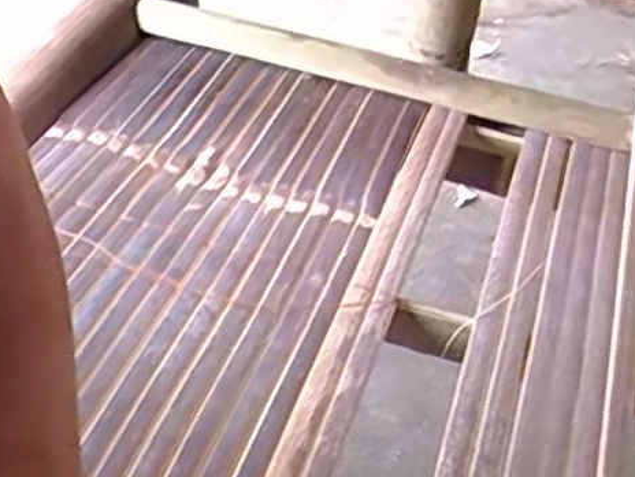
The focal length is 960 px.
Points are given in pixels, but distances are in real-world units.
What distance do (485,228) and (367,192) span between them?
1.409 ft

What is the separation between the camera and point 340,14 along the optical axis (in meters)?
1.551

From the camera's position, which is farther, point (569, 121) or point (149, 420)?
point (569, 121)

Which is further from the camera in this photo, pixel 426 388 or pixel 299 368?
pixel 426 388

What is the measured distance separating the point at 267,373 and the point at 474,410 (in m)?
0.108

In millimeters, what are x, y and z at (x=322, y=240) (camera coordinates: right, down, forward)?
(3, 1, 600)

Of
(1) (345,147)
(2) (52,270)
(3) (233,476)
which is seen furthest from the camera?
(1) (345,147)

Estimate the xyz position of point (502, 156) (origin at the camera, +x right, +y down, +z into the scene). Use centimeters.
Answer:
(14.2, -6.2, 73.2)

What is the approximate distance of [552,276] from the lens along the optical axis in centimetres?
59.3

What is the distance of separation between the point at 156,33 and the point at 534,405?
44.4cm

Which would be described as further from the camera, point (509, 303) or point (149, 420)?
point (509, 303)

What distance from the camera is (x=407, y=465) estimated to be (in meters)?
0.834

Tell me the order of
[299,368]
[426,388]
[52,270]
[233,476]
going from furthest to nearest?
[426,388] → [299,368] → [233,476] → [52,270]

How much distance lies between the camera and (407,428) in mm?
864

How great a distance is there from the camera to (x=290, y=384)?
0.502 meters

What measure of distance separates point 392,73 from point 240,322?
28.2cm

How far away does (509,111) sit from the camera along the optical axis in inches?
27.42

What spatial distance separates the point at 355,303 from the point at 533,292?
0.105 metres

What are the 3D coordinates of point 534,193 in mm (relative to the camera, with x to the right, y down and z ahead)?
(152, -31, 671)

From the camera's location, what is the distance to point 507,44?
1376 mm

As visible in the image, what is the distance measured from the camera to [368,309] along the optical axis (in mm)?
551

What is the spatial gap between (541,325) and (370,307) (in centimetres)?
9.8

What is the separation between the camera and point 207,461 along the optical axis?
0.468 meters
